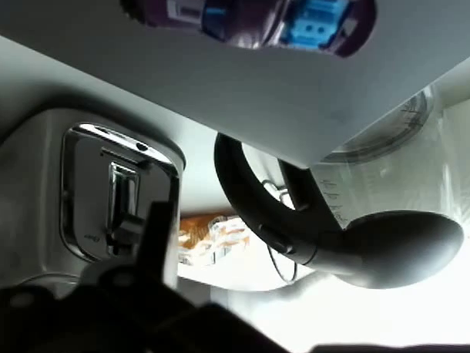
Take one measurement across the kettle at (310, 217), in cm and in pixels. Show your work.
Physical size ≈ 18.7 cm
Opposite edges: (221, 185), (443, 266)
Size in pixels = sqrt((443 - 221)^2 + (266 - 185)^2) = 236 px
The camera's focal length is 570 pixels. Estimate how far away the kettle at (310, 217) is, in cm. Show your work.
Distance from the camera = focal length * physical size / size in pixels = 570 * 18.7 / 236 = 45.2 cm
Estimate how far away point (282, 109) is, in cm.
27.4
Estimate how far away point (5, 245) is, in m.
0.499
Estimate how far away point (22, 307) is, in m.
0.104
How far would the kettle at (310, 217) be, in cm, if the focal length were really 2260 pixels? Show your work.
Distance from the camera = focal length * physical size / size in pixels = 2260 * 18.7 / 236 = 179.1 cm
